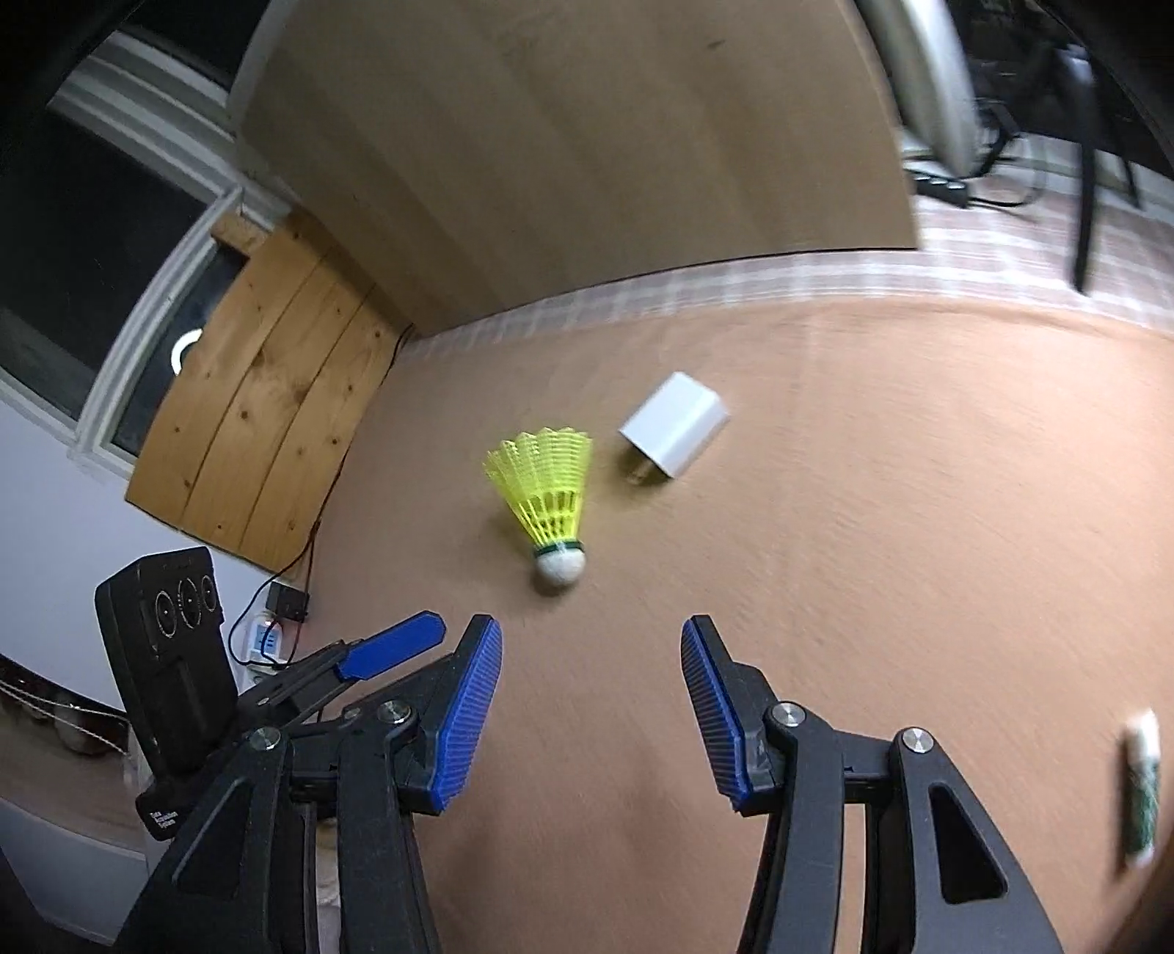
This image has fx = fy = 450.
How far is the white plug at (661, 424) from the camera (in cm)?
23.7
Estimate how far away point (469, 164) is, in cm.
27.9
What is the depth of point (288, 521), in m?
0.506
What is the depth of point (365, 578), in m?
0.394
